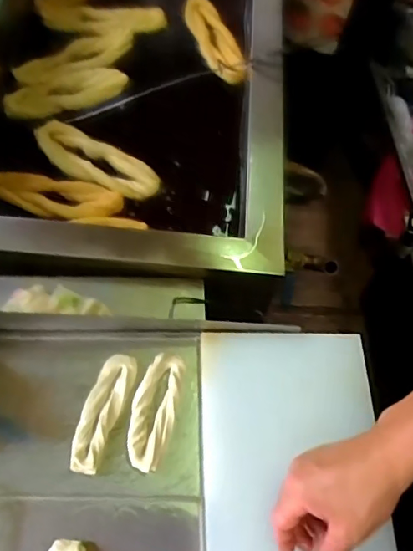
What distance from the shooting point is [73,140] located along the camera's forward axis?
35.24 inches

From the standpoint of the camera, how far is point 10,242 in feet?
2.182

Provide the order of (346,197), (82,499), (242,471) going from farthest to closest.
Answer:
(346,197) > (242,471) > (82,499)

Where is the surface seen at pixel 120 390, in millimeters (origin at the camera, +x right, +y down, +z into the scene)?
(-94, 127, 569)

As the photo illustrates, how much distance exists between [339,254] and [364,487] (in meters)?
1.334

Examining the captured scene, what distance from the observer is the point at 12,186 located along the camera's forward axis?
843 millimetres

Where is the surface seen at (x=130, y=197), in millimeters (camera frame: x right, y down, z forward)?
(-128, -130, 865)

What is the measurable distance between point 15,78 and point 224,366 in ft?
2.175

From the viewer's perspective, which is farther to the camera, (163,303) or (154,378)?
(163,303)

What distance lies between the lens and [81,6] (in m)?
1.012

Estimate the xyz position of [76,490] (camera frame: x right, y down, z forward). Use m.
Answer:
(-0.132, 0.218, 0.526)

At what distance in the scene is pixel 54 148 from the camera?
2.923 feet

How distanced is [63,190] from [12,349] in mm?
327

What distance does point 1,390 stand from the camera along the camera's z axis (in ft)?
1.983

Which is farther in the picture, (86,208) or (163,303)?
(86,208)

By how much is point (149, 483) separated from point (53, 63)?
30.14 inches

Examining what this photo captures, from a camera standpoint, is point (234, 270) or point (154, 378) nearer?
point (154, 378)

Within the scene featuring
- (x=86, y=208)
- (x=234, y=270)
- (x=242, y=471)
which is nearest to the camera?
(x=242, y=471)

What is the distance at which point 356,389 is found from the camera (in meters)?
0.623

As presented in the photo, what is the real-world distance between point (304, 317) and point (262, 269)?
0.958 metres

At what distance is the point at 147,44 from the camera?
107.0 centimetres

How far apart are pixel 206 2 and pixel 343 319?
1.005 metres

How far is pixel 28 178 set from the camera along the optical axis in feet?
2.784
